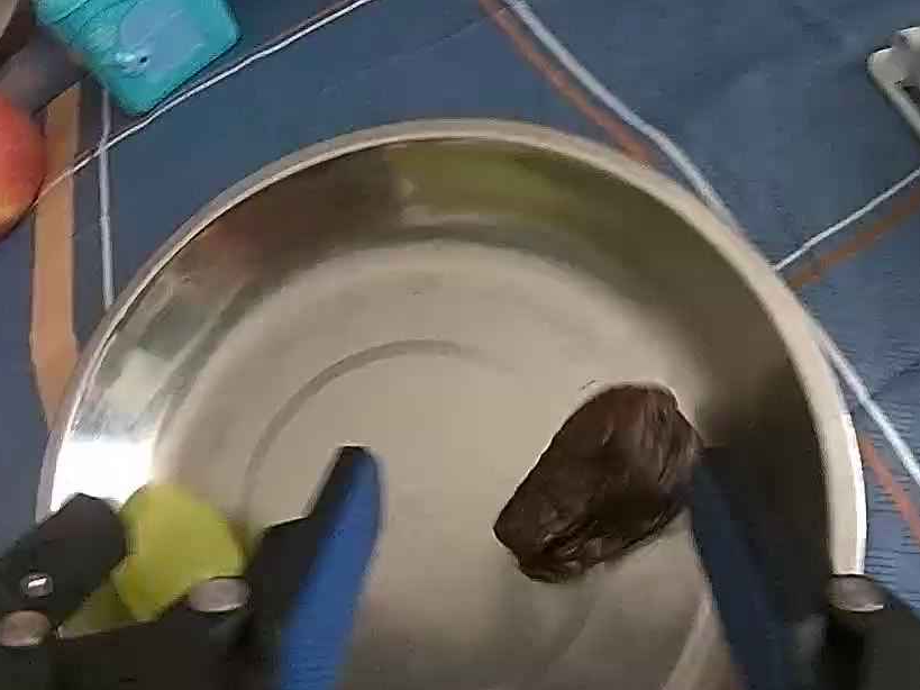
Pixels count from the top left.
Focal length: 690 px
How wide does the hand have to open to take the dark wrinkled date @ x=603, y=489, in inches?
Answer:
1.3 in
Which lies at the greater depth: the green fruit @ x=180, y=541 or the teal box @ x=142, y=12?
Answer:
the teal box
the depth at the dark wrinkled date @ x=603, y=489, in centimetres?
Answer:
15.6 cm
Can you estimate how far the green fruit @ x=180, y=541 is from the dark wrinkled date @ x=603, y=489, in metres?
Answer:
0.118 m
